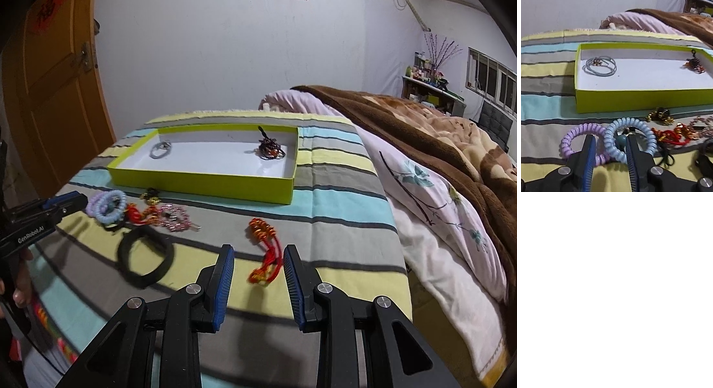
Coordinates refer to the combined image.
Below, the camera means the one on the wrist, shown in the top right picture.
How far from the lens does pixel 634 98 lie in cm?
19.3

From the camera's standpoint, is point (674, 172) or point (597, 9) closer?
point (674, 172)

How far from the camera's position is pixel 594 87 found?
0.779ft

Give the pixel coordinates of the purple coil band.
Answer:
[578,145]

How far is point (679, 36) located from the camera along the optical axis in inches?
19.33

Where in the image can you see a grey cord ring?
(599, 66)

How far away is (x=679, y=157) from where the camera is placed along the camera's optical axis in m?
0.158

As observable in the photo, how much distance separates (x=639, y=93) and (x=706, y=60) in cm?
24.1

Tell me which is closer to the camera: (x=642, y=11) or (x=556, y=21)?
(x=642, y=11)

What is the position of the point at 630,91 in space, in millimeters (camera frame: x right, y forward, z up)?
(15, 185, 5)

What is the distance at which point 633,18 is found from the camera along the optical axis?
2.267 feet

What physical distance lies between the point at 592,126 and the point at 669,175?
0.388 feet

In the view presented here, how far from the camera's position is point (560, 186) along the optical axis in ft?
0.209

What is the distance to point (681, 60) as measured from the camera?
1.135ft

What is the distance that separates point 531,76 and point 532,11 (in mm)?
1063

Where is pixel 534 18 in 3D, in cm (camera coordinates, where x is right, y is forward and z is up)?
(-62.2, 102.8, 59.0)

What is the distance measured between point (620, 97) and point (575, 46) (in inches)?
9.24

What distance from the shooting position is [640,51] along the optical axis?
0.321m

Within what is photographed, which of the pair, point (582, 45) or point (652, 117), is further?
point (582, 45)
